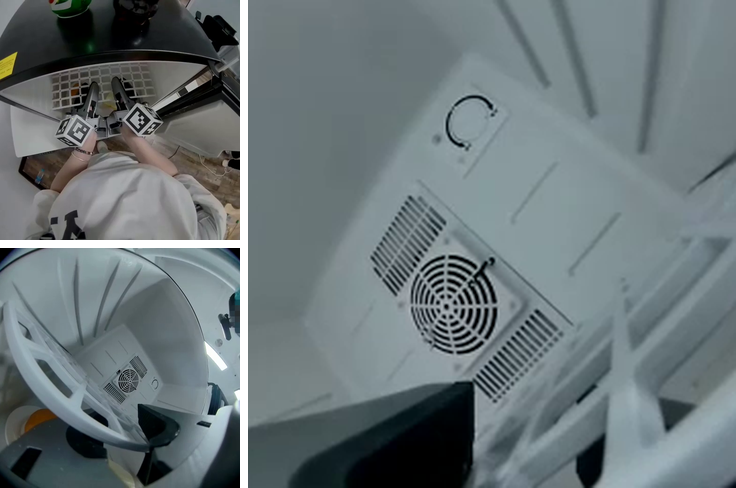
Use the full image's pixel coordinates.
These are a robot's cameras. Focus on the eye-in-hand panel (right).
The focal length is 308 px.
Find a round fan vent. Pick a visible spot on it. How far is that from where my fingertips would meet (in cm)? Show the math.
Where the fingertips would meet: at (509, 386), depth ≈ 10.7 cm
Round fan vent: at (451, 298), depth ≈ 22.9 cm
Ahead = object depth - fingertip depth = 22.9 - 10.7 = 12.2 cm
Right of the fingertips ≈ -5.2 cm
Down from the fingertips ≈ -0.9 cm
Distance = √(ahead² + right² + down²) = √(12.2² + (-5.2)² + (-0.9)²) = 13.3 cm
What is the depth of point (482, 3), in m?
0.13
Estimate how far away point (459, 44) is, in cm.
22.3
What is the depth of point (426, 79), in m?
0.23
